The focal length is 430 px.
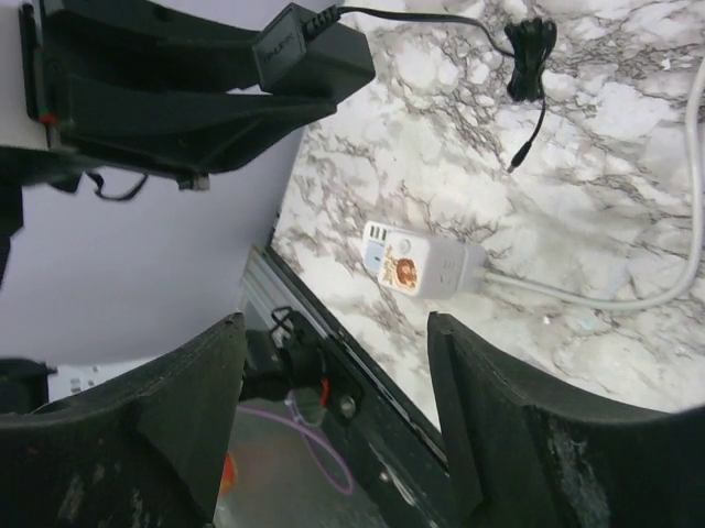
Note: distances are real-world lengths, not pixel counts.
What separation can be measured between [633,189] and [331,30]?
277 mm

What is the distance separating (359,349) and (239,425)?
401 millimetres

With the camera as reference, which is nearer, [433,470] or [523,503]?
[523,503]

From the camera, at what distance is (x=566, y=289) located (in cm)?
37.7

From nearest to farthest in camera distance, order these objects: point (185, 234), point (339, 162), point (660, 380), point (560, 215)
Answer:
point (660, 380) → point (560, 215) → point (339, 162) → point (185, 234)

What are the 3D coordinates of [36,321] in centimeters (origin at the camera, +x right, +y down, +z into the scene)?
(-50.8, 8.7, 67.9)

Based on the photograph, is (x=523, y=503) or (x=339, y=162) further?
(x=339, y=162)

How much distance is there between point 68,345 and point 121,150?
0.67 m

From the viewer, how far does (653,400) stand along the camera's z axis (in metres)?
0.32

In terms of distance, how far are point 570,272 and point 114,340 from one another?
0.75 m

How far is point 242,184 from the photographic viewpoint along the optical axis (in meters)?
0.75

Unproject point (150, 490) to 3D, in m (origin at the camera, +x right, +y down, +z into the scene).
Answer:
(-0.036, 0.039, 0.075)

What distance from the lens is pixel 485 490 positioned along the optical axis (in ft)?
0.31

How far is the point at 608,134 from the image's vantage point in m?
0.35

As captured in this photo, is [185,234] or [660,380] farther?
[185,234]

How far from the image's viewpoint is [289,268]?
729 millimetres

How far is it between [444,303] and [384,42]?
0.35m

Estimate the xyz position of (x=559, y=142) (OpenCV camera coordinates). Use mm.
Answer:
(183, -112, 386)

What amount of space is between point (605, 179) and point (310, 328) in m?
0.45

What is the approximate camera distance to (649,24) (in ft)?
1.10

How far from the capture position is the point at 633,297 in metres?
0.34

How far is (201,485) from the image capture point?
0.10 metres

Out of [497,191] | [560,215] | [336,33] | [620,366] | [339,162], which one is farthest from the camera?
[339,162]
